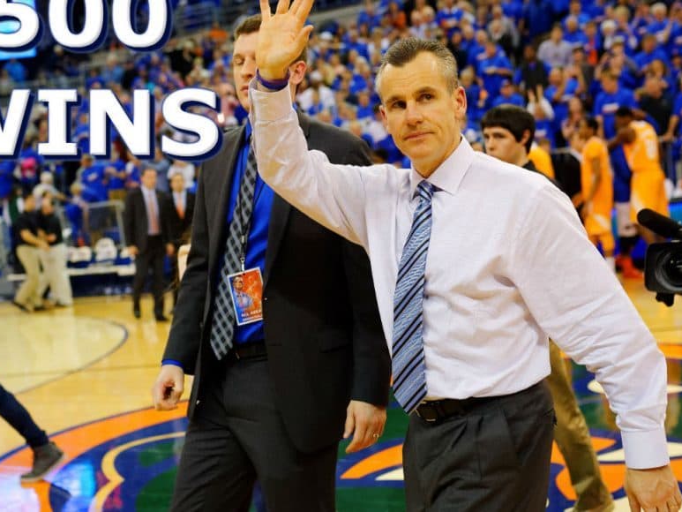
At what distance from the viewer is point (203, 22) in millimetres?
24832

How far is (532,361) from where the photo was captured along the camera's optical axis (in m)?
2.21

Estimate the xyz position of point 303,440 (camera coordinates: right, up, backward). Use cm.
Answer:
(-10, -51, -267)

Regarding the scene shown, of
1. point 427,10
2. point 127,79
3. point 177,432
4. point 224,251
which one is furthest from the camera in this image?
point 127,79

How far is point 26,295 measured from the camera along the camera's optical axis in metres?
14.3

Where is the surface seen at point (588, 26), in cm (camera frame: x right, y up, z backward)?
(385, 356, -1496)

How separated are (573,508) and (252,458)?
2015 millimetres

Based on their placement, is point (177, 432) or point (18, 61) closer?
point (177, 432)

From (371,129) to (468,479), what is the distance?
43.9ft

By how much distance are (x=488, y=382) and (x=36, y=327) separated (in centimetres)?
1101

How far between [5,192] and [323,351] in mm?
19256

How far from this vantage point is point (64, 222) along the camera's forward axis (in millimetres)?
16521

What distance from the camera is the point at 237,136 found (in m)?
2.93

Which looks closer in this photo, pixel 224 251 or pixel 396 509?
pixel 224 251

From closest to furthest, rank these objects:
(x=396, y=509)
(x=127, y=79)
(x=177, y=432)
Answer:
(x=396, y=509), (x=177, y=432), (x=127, y=79)

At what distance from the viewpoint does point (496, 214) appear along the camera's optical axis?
7.10ft

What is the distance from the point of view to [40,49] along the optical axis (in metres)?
26.8

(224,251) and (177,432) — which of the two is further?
(177,432)

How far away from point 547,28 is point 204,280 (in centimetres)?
1503

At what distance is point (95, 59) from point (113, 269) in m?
12.4

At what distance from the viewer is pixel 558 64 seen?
15.2 metres

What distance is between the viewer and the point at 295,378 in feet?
8.78

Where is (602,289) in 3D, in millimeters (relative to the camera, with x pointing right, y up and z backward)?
(579, -75, -2129)
